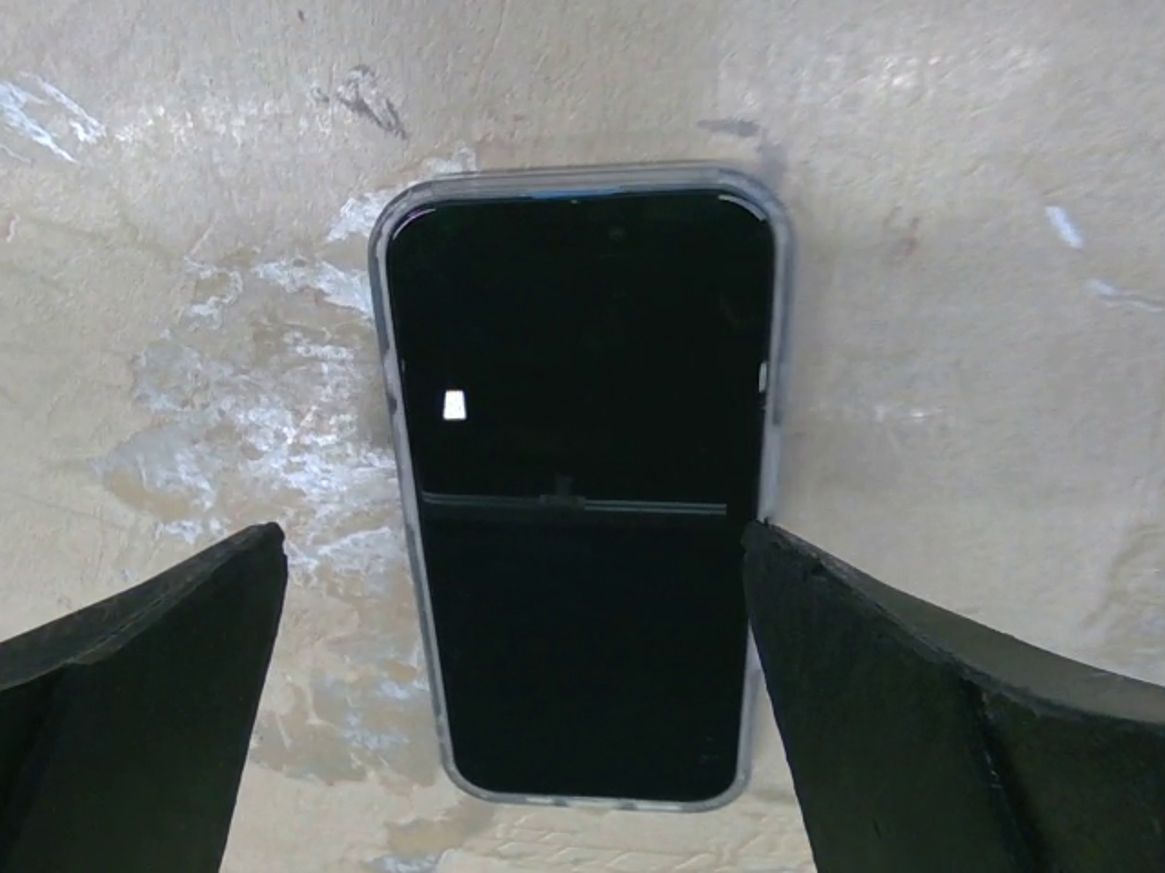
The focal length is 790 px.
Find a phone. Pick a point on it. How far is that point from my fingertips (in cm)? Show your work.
Where the fingertips would meet: pixel (508, 587), depth ≈ 14.8 cm
Phone: pixel (581, 286), depth ≈ 15.1 cm
Forward = object depth - fingertip depth = 15.1 - 14.8 = 0.3 cm
Right of the fingertips ≈ 1.4 cm
Down from the fingertips ≈ -5.7 cm
Straight-line distance = √(forward² + right² + down²) = √(0.3² + 1.4² + (-5.7)²) = 5.9 cm
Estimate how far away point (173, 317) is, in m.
0.17
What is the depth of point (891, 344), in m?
0.15
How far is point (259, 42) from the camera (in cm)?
14.1
